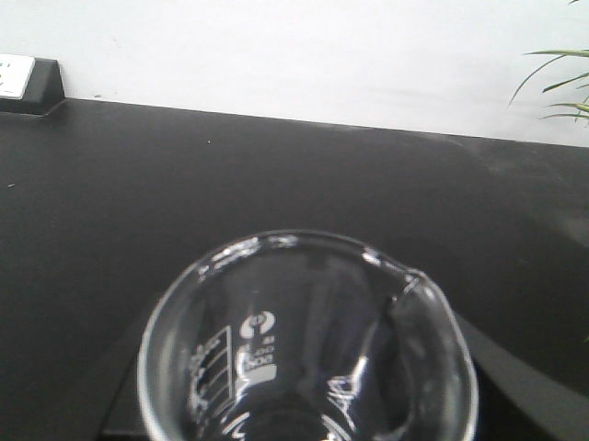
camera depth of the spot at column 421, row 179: 72.4cm
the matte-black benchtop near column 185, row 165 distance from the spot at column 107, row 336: 32.4cm
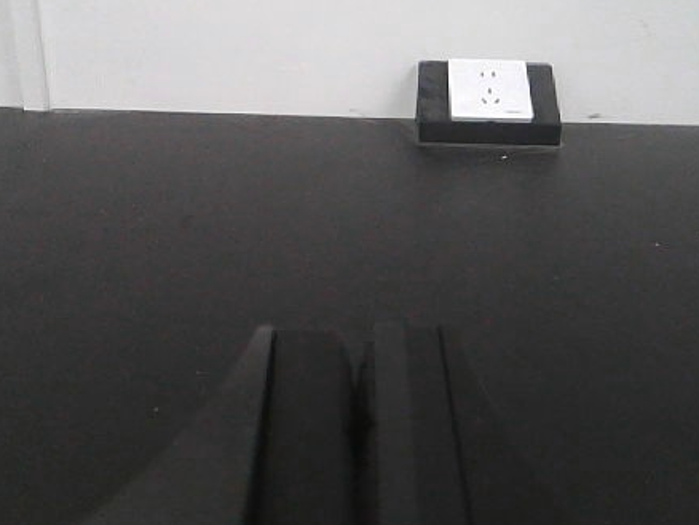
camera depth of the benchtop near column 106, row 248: 58.4cm
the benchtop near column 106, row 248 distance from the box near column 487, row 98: 42.9cm
